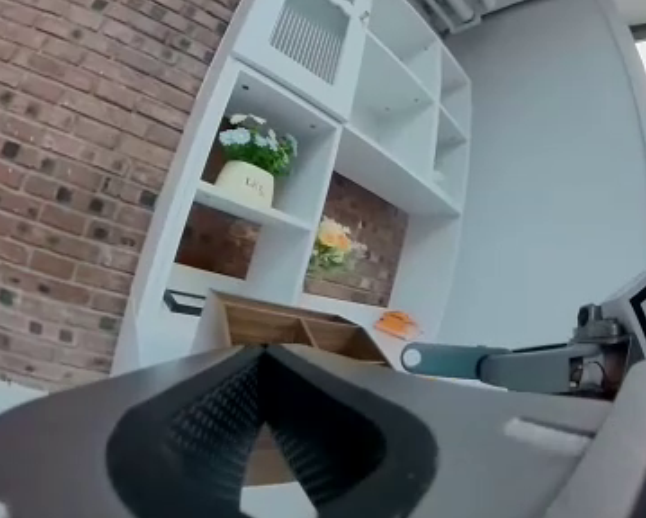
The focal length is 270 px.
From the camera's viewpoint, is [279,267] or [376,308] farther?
[376,308]

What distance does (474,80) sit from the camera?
1409 millimetres

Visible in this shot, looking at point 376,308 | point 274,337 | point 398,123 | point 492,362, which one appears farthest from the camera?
point 376,308

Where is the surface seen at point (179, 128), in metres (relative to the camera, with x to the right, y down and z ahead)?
(-0.387, -0.355, 0.615)

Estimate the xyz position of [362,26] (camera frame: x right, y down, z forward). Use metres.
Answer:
(0.137, -0.611, 0.578)

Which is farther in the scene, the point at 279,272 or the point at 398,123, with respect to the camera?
the point at 398,123

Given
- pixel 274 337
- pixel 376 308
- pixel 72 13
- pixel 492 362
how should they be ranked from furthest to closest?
pixel 376 308
pixel 72 13
pixel 274 337
pixel 492 362

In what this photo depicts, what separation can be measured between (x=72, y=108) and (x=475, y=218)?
168.8 cm

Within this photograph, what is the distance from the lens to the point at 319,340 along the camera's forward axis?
333mm

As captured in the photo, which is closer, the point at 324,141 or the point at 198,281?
the point at 324,141

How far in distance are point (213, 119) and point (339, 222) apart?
0.717 meters

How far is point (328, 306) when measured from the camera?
97.0cm

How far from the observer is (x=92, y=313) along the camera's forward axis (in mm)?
552

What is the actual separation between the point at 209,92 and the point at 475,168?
1.429m

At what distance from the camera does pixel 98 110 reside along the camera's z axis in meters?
0.463

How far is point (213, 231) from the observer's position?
73.3 centimetres

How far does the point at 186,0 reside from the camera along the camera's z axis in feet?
1.725

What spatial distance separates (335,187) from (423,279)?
20.38 inches

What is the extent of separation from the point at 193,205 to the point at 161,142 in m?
0.198

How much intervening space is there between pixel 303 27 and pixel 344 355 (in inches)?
25.29

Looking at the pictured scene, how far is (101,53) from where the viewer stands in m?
0.425

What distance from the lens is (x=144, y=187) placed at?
589 millimetres

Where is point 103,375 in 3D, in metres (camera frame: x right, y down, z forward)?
(-0.586, 0.354, 0.590)
